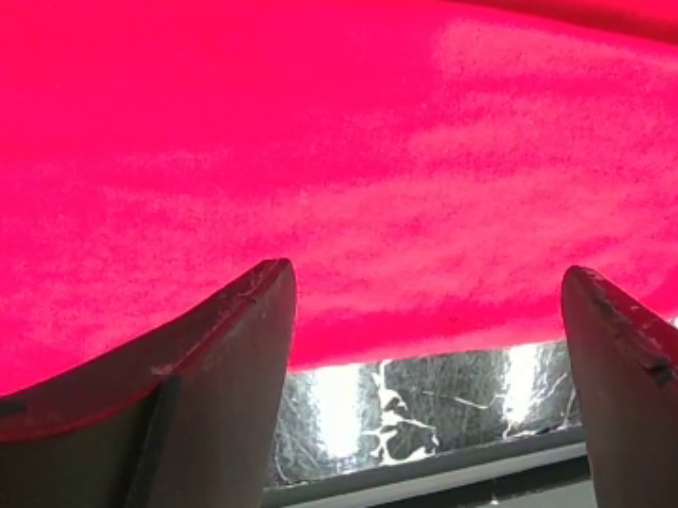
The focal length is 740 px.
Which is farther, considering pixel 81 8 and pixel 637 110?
pixel 637 110

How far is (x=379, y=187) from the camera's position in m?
0.219

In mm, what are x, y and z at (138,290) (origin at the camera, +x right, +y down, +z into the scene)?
(-58, 10, 228)

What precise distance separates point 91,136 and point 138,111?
14 millimetres

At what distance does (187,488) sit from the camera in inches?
3.69

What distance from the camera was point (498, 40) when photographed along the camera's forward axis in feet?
0.618

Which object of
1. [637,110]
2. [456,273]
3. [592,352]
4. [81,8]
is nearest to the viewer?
[592,352]

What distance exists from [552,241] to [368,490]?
14.9 centimetres

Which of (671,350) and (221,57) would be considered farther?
(221,57)

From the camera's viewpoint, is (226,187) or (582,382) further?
(226,187)

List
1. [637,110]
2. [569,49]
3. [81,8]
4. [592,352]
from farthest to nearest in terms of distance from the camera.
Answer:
[637,110]
[569,49]
[81,8]
[592,352]

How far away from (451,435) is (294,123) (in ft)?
0.545

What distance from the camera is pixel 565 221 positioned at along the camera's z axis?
24.2cm

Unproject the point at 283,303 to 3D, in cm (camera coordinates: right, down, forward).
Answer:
(-1.0, 0.9, 14.3)

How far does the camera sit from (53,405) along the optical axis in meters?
0.081

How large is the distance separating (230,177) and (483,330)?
0.355 feet

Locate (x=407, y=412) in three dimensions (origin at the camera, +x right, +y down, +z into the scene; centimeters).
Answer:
(2.8, 6.2, 29.5)

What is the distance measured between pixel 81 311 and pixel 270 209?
63mm

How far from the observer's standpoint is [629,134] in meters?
0.222

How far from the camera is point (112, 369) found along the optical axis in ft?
0.309

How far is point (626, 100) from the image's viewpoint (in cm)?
21.3

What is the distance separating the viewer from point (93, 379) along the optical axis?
9.1 cm

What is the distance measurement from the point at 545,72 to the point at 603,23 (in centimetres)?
2.2
